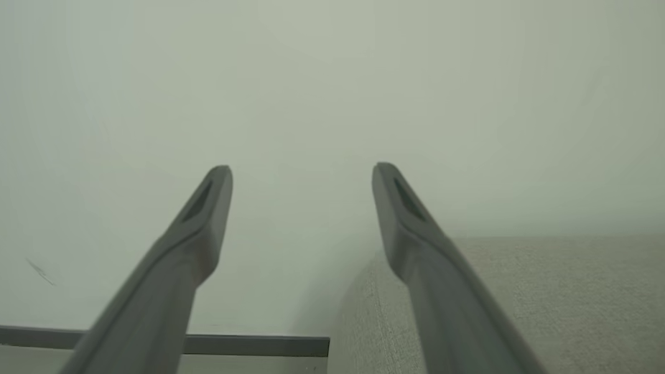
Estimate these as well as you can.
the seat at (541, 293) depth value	303 mm.
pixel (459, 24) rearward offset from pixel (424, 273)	300 mm.
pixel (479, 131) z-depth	437 mm.
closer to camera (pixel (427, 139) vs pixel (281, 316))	Pixel (427, 139).
